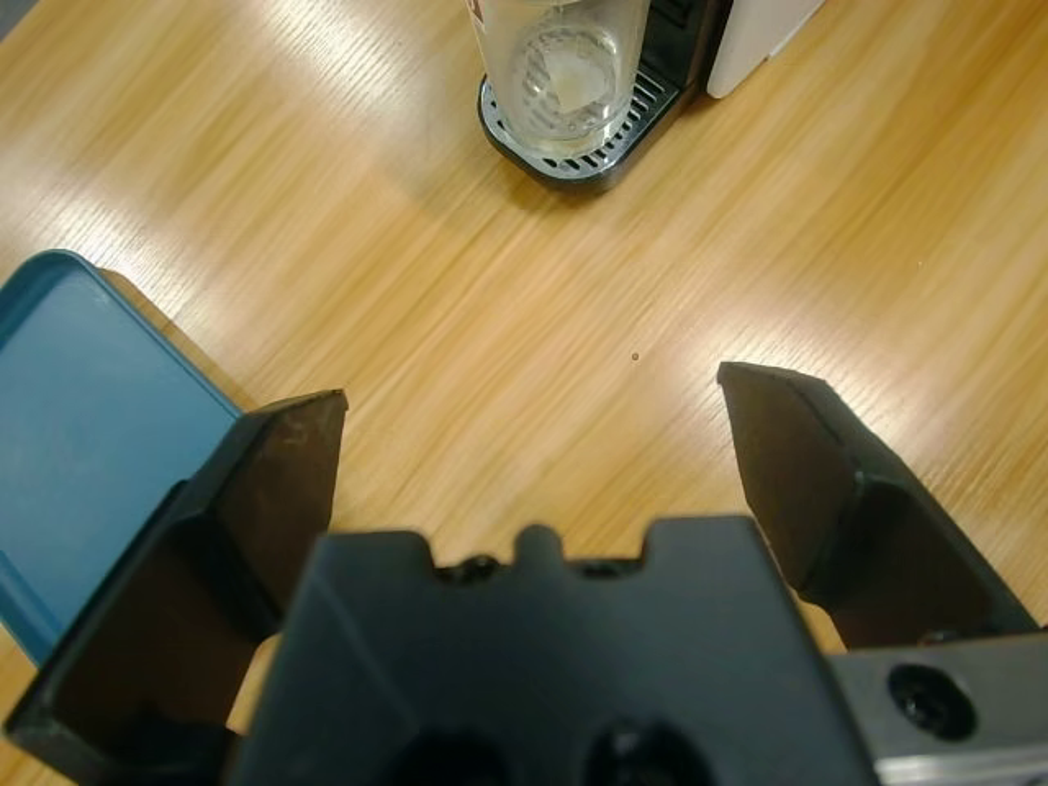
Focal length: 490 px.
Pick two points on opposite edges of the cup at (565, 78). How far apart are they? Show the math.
Real span ≈ 6.0 cm
Opposite edges: (488, 78), (634, 78)
Span in the image = 634 − 488 = 146 px
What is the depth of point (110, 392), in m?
0.27
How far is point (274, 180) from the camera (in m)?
0.28
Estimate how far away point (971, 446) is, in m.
0.23
